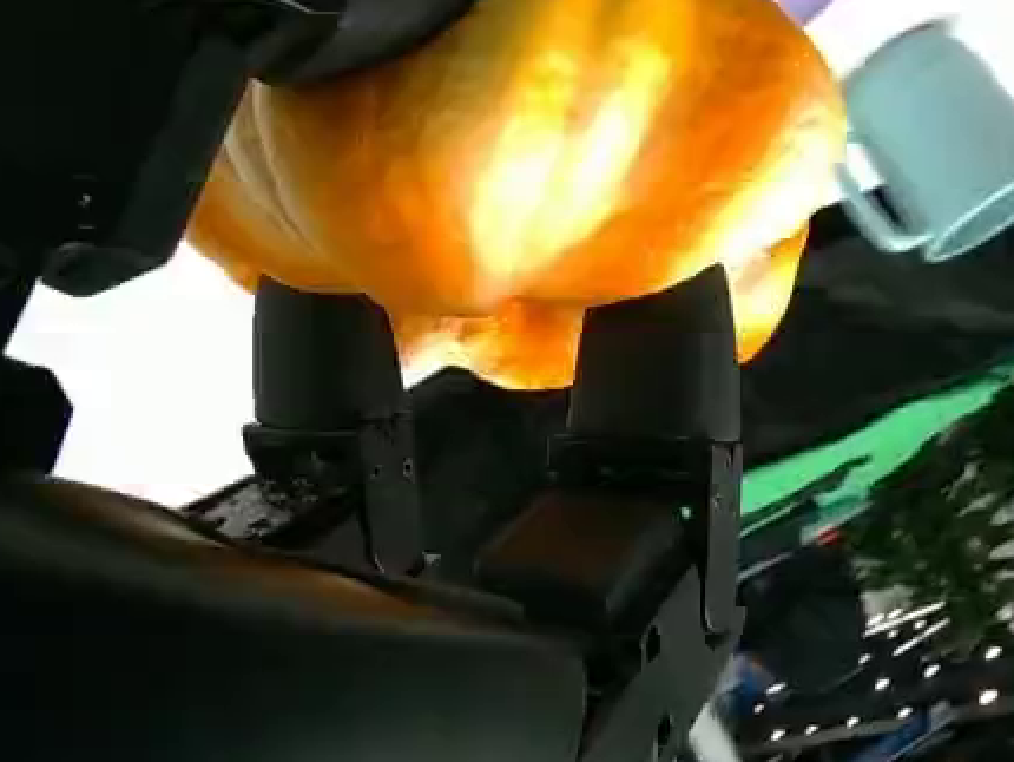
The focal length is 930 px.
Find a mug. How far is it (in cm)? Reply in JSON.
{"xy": [965, 166], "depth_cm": 43.3}
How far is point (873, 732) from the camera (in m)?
4.365
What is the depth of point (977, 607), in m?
3.349
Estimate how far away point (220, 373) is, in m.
0.381
